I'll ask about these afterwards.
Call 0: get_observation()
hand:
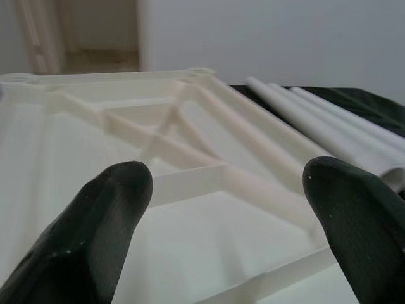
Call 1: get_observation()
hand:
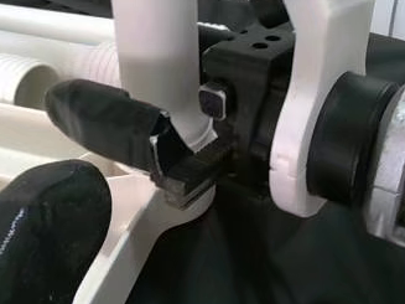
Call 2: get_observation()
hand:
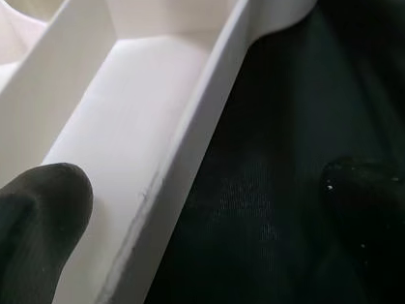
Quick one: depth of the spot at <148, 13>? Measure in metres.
0.17 m.
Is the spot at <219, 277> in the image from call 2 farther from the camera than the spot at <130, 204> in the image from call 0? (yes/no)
Yes.
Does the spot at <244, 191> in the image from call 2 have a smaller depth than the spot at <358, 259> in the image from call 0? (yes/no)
No.
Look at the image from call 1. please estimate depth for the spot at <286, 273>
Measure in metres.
0.27 m.
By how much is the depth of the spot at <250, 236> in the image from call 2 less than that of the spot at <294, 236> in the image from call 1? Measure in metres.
0.16 m.
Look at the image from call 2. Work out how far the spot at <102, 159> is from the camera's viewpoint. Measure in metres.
0.14 m.
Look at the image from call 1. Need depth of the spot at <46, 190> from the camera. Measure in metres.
0.08 m.
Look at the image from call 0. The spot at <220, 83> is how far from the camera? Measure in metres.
0.47 m.
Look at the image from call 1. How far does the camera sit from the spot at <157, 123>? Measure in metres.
0.19 m.
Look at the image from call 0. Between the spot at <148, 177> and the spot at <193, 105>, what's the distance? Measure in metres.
0.35 m.
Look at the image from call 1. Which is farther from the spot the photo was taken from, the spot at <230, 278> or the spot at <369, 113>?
The spot at <230, 278>.
